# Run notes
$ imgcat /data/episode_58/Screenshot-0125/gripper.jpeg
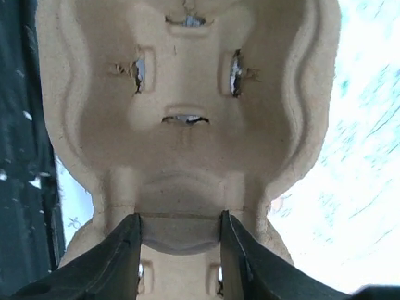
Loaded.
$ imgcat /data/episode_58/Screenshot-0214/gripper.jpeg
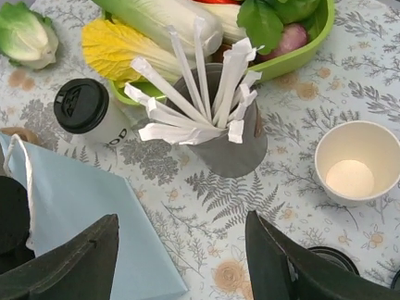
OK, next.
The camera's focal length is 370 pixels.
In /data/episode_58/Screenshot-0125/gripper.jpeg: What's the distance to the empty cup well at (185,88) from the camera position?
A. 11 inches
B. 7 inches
B
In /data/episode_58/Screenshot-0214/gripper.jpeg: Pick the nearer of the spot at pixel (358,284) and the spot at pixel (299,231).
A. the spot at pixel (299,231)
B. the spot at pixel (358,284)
B
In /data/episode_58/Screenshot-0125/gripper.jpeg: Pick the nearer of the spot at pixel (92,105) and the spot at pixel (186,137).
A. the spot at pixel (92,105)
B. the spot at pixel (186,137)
A
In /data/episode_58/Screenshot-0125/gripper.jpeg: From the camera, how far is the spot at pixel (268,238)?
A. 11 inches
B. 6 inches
B
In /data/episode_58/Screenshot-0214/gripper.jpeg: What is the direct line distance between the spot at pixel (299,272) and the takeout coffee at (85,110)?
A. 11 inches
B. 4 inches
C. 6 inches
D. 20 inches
D
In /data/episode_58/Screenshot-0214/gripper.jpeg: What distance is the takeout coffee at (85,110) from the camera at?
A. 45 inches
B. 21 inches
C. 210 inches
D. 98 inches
B
